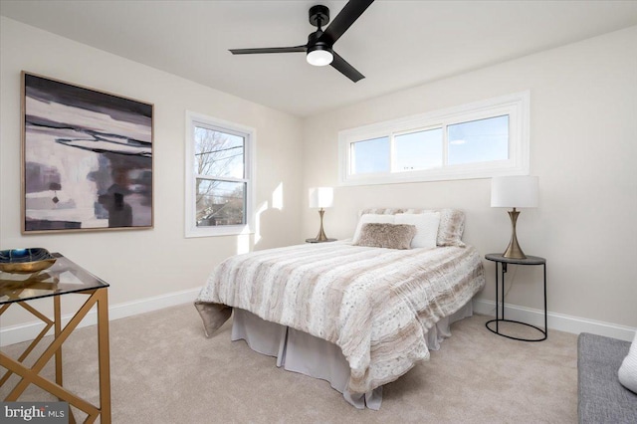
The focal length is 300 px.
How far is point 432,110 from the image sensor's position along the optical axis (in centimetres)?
354

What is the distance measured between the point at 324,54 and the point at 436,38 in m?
1.14

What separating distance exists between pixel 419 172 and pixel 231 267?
8.09ft

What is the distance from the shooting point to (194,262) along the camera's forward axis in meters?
3.62

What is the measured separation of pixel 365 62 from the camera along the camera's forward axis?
10.1 ft

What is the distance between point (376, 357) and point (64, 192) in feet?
9.51

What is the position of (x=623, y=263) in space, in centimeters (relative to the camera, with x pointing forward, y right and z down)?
(250, 250, 42)

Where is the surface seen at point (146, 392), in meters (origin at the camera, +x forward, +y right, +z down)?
(1.77, -1.00, 1.05)

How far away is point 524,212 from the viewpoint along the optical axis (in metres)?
2.95

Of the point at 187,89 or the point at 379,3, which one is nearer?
the point at 379,3

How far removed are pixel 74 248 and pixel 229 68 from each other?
2292 millimetres

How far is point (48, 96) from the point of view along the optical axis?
2.57m

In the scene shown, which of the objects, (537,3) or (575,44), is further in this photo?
(575,44)

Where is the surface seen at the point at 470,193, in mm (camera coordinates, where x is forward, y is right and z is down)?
(3281, 1635, -198)

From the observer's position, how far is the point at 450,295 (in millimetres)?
2285

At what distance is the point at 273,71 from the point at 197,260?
2.34 meters

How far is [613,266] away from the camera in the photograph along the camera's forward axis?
2539mm

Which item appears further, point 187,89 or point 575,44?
point 187,89

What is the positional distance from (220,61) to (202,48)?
0.26 metres

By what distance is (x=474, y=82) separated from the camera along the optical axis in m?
3.26

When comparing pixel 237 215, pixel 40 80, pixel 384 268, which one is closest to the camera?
pixel 384 268

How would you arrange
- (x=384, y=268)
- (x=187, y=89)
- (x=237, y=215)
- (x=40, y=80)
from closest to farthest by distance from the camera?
(x=384, y=268) → (x=40, y=80) → (x=187, y=89) → (x=237, y=215)

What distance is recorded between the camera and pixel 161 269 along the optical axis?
10.9 feet
